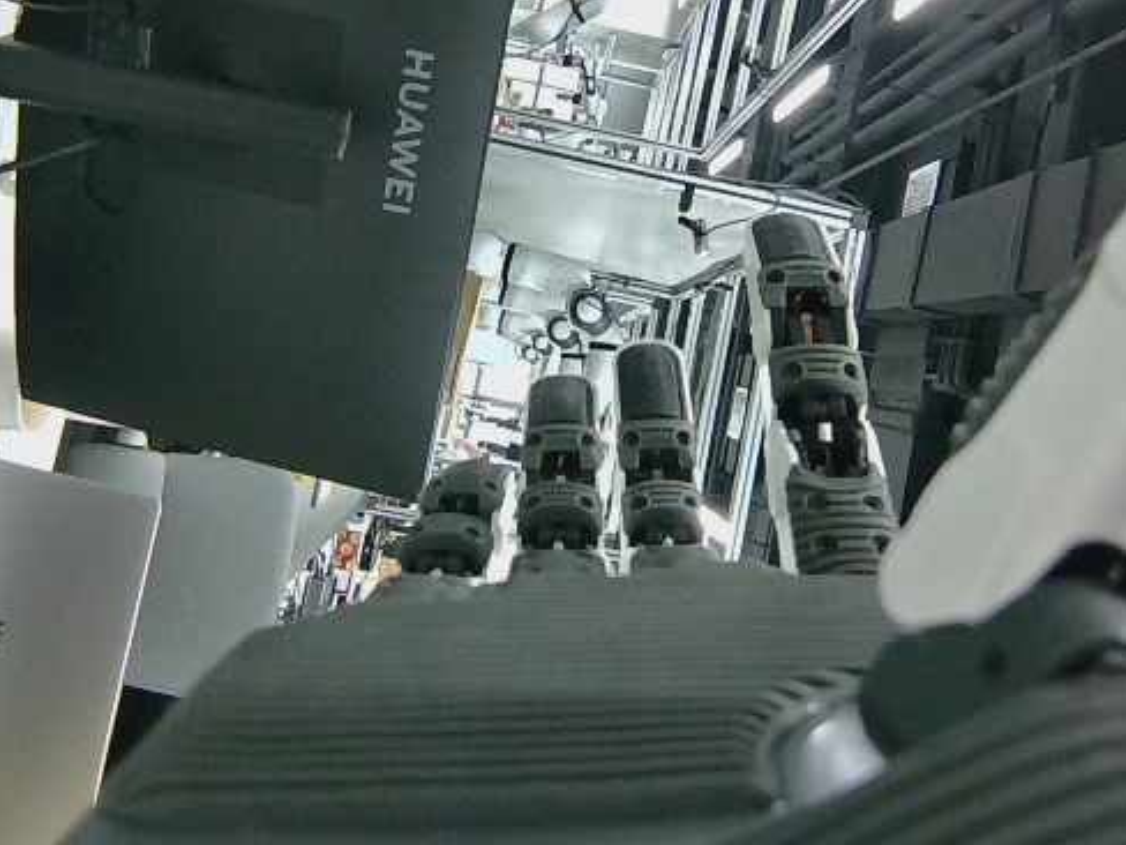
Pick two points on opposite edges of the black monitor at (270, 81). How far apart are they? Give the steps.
Actual size: about 31.4 cm
Endpoints: (16, 37), (489, 120)
Apparent size = sqrt((489 - 16)^2 + (120 - 37)^2) = 480 px
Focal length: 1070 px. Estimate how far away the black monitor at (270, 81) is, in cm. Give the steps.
Distance = focal length * actual size / apparent size = 1070 * 31.4 / 480 = 70.0 cm
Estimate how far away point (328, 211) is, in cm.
72.5
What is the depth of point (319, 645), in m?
0.127
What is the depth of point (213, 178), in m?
0.728
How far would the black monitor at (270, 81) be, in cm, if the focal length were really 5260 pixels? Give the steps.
Distance = focal length * actual size / apparent size = 5260 * 31.4 / 480 = 344.1 cm
